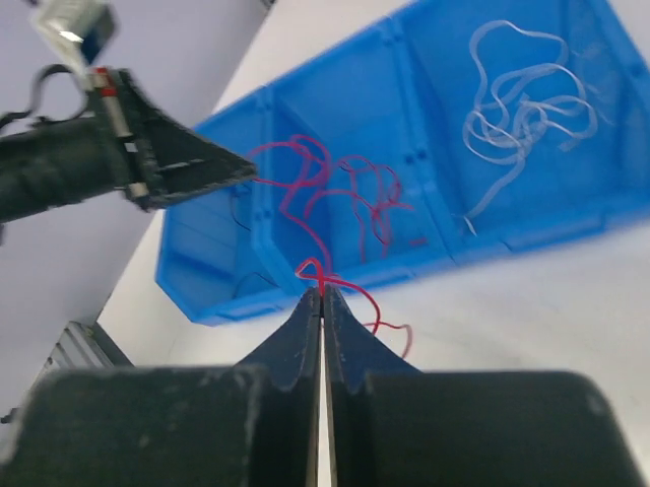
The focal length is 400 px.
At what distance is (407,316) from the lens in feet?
1.253

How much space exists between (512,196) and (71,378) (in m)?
0.386

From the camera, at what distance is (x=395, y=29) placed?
1.200 ft

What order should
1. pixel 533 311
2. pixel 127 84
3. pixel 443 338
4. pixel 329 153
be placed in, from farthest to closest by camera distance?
pixel 329 153 > pixel 443 338 > pixel 533 311 > pixel 127 84

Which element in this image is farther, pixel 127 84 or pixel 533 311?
pixel 533 311

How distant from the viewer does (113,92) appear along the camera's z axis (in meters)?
0.271

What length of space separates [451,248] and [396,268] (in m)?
0.051

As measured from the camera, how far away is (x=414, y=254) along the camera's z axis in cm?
34.0

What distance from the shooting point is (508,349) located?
32.6 cm

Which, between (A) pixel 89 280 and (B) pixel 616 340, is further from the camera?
(A) pixel 89 280

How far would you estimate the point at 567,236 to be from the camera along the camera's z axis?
0.989 feet

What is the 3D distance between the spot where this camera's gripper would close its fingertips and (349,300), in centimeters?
27.6

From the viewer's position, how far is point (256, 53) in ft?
2.301

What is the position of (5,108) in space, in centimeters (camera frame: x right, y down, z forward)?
(-45.3, -19.9, 55.4)

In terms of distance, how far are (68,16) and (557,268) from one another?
408mm

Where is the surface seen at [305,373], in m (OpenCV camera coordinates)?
(-0.004, 0.023, 0.072)

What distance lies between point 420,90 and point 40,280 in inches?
26.34

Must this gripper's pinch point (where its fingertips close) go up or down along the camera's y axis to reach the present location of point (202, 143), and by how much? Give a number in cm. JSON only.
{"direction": "up", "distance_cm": 10.1}

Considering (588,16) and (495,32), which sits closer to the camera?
(588,16)

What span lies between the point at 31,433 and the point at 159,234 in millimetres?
679

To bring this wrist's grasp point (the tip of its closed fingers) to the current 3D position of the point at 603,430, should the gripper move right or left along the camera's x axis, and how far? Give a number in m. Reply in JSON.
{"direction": "right", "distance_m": 0.023}

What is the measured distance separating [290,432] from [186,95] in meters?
0.794

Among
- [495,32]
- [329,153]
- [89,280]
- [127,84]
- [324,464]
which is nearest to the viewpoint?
[324,464]

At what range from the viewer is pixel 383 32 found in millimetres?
374

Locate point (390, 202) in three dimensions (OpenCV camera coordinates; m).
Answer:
(0.070, -0.051, 0.434)

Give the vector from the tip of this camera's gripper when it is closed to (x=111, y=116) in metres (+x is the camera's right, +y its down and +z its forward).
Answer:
(-0.146, -0.109, 0.120)

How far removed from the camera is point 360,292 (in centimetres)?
41.7
